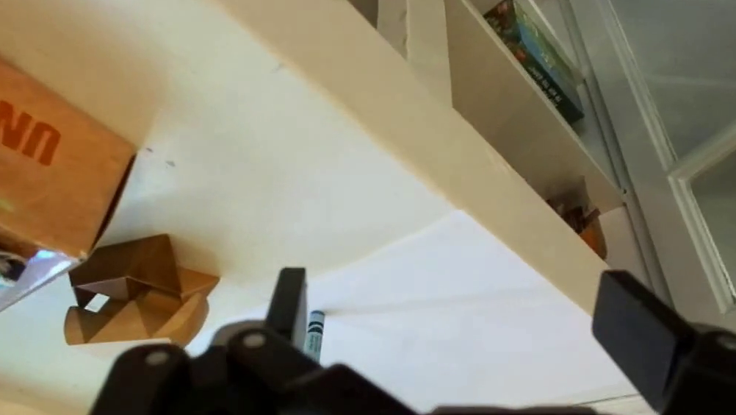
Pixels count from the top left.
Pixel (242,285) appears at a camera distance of 27.8 centimetres.
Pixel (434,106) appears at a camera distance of 24.1 centimetres.
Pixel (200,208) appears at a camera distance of 23.0 centimetres.
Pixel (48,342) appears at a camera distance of 35.0 centimetres.
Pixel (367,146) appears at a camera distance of 19.7 centimetres.
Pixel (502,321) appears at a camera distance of 29.1 centimetres.
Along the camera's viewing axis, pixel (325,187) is 21.4 centimetres out.
